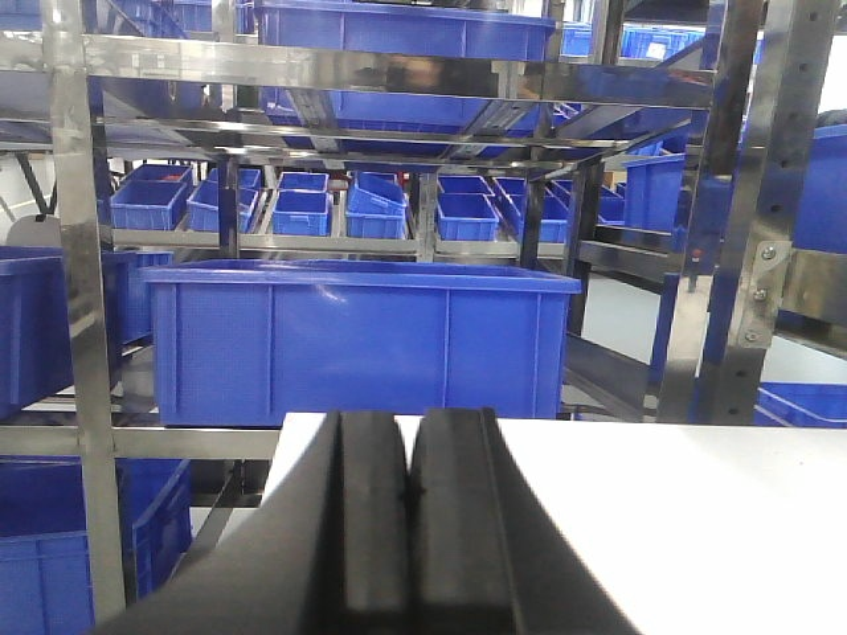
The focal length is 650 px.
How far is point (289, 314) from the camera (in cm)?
69.0
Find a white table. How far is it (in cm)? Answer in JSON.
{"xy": [661, 515], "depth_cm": 50.6}
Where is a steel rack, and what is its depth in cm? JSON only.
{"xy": [81, 265], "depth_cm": 67.0}
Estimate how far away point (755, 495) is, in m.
0.543
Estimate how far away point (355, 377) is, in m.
0.705
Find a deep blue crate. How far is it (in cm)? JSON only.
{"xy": [359, 336], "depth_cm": 69.9}
